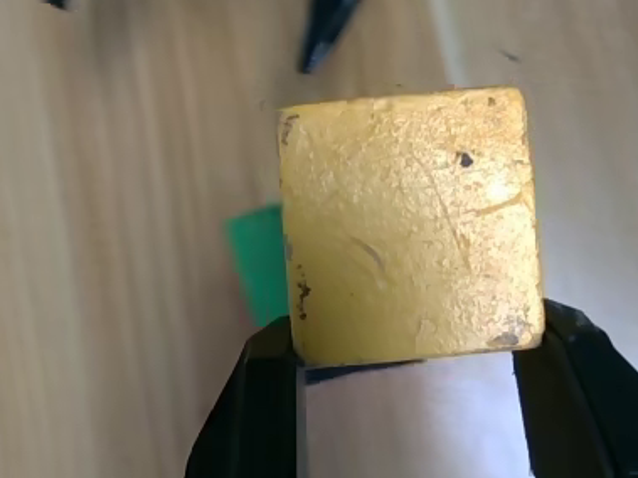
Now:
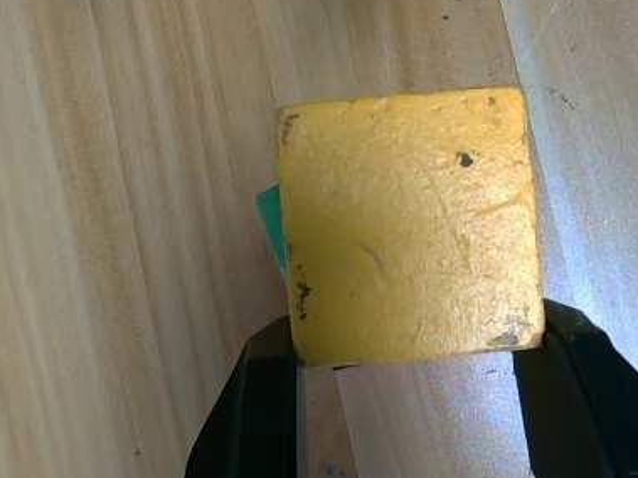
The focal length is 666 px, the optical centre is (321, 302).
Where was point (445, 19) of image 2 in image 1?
[398, 86]
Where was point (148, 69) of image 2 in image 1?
[145, 121]
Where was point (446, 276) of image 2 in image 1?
moved
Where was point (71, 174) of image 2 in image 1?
[72, 208]
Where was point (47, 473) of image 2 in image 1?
[33, 475]
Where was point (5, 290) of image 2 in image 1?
[6, 308]
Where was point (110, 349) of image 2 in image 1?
[97, 363]
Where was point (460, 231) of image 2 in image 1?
moved
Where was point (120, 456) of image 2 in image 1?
[100, 461]
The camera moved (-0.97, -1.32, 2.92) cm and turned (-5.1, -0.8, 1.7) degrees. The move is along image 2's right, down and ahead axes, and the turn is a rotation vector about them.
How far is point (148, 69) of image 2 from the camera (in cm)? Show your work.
Same point in image 1: (145, 121)
Lens distortion: small
Corrected for the turn = (145, 121) rotated by (5.1, 0.8, -1.7) degrees = (144, 62)
Shift in y = 62 - 69 = -7 px, too small to triangulate
Depth by eye ≈ 23.4 cm
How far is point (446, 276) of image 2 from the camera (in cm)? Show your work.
Same point in image 1: it moved, so can't triangulate
Depth by eye ≈ 9.7 cm
